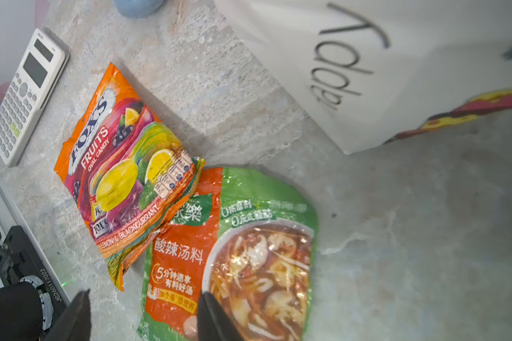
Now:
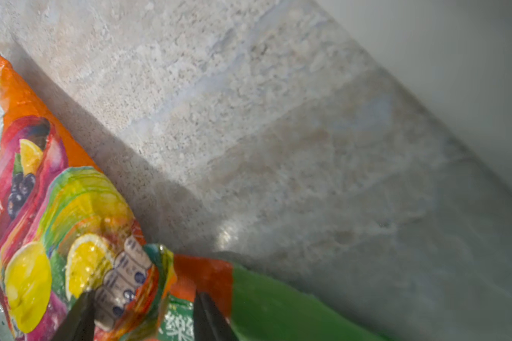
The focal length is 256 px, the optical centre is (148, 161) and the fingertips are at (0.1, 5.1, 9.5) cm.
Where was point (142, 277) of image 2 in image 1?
[188, 167]
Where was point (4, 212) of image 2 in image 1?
[109, 144]
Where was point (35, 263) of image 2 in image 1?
[128, 168]
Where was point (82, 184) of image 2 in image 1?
[161, 128]
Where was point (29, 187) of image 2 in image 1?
[128, 132]
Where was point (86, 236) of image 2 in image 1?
[161, 150]
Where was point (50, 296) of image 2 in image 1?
[135, 183]
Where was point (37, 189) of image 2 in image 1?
[133, 132]
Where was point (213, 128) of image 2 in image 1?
[220, 110]
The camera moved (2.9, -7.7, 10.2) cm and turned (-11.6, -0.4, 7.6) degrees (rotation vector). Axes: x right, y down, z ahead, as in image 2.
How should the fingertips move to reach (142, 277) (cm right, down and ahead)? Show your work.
In image 1: (188, 167)
Lens distortion: small
With the camera's turn undone = (188, 167) rotated by (11.6, 0.4, -7.6) degrees = (188, 109)
Shift in y = 109 - 277 = -168 px
Pixels from centre = 109 - 161 = -52 px
Depth = (focal length * move down - pixels from centre * move ahead) / shift = (256 * (-7.7) - (-52) * 10.2) / (-168) = (-1971.2 - (-530.4)) / (-168) = -1440.8 / (-168) = 8.6 cm
Right of the camera ≈ -0.2 cm
Down from the camera ≈ 3.6 cm
Offset = (right, down, depth) - fingertips = (-0.2, 3.6, 8.6) - (0.1, 5.1, 9.5) = (-0.3, -1.5, -0.9) cm
Between the fingers? maybe
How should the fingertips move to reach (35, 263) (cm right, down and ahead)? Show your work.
In image 1: (128, 168)
Lens distortion: small
With the camera's turn undone = (128, 168) rotated by (11.6, 0.4, -7.6) degrees = (127, 118)
Shift in y = 118 - 263 = -145 px
Pixels from centre = 118 - 161 = -43 px
Depth = (focal length * move down - pixels from centre * move ahead) / shift = (256 * (-7.7) - (-43) * 10.2) / (-145) = (-1971.2 - (-438.6)) / (-145) = -1532.6 / (-145) = 10.6 cm
Right of the camera ≈ -4.6 cm
Down from the camera ≈ 3.9 cm
Offset = (right, down, depth) - fingertips = (-4.6, 3.9, 10.6) - (0.1, 5.1, 9.5) = (-4.7, -1.2, 1.1) cm
Between the fingers? maybe
